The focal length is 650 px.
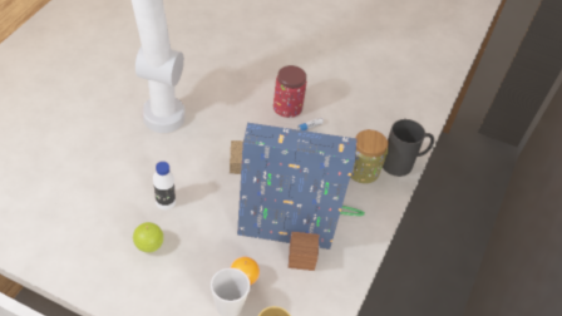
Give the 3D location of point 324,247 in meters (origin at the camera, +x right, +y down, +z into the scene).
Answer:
(0.094, 0.194, 1.400)

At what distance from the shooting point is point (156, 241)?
132.3 cm

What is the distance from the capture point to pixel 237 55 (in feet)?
5.885

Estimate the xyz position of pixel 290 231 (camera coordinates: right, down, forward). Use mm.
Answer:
(20, 156, 1370)

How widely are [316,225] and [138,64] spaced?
534 millimetres

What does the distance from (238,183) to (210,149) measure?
0.405 ft

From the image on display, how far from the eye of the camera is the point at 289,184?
4.121ft

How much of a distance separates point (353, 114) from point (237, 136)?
0.306 metres

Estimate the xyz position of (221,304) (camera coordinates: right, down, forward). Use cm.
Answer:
(-11.4, 27.9, 121.9)

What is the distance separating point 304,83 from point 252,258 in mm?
483

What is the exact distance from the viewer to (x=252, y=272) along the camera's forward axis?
4.239 ft

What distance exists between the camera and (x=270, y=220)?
134.9 centimetres

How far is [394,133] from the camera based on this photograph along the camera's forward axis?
1.550 meters

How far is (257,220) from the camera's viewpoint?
1355mm

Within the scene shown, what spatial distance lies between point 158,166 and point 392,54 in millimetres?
807

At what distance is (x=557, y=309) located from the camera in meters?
1.190

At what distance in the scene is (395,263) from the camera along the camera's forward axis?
251.0cm
